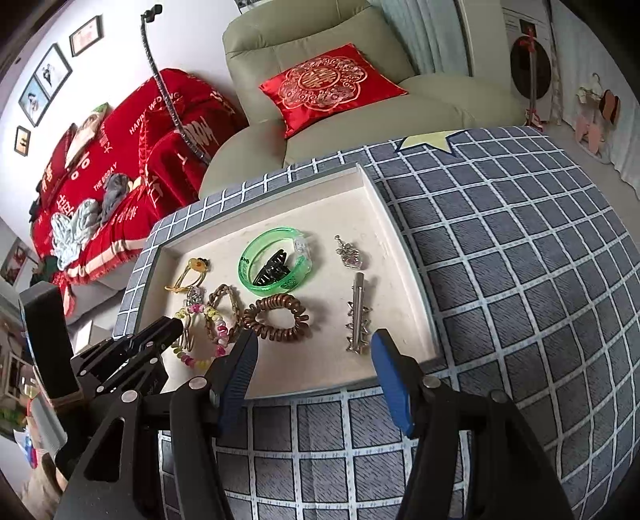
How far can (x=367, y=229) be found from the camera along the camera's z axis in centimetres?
23.1

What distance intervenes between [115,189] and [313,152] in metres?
1.287

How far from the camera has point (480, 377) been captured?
13.0 centimetres

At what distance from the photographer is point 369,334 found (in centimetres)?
17.6

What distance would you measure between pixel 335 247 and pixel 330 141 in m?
0.443

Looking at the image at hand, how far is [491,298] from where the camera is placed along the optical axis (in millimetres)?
154

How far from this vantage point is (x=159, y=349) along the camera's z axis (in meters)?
0.174

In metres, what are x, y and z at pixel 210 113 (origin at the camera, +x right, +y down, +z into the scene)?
(-0.508, -0.789, 0.954)

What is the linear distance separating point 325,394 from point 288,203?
0.205 meters

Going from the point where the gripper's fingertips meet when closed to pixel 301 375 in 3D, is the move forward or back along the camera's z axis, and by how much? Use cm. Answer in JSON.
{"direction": "forward", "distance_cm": 4.6}

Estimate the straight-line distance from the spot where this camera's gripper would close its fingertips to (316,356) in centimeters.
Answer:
5.7

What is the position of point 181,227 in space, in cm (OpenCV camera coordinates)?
(-22.7, -8.0, 37.7)

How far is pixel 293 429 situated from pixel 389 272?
146 millimetres

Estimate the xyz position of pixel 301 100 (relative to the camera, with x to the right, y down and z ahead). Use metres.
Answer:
(-0.037, -0.545, 0.636)

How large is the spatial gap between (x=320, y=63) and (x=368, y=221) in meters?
0.807

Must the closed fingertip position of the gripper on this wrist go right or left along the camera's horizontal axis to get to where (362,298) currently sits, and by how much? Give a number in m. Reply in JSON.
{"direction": "right", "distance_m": 0.037}

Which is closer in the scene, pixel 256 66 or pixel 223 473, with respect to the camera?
pixel 223 473

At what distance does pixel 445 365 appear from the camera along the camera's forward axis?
0.144 meters

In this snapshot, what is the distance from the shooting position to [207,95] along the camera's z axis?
100.0 cm

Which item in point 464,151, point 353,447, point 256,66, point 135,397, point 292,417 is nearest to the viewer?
point 135,397

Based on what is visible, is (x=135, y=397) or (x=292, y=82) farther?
(x=292, y=82)

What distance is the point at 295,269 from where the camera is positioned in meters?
0.212

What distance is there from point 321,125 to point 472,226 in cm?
58.0

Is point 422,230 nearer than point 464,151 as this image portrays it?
Yes

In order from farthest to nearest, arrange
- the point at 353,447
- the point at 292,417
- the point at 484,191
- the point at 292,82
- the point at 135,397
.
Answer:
the point at 292,82 → the point at 484,191 → the point at 292,417 → the point at 353,447 → the point at 135,397

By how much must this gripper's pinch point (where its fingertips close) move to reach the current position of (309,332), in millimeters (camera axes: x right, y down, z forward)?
(-5, 10, 63)

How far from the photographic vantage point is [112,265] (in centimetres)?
92.8
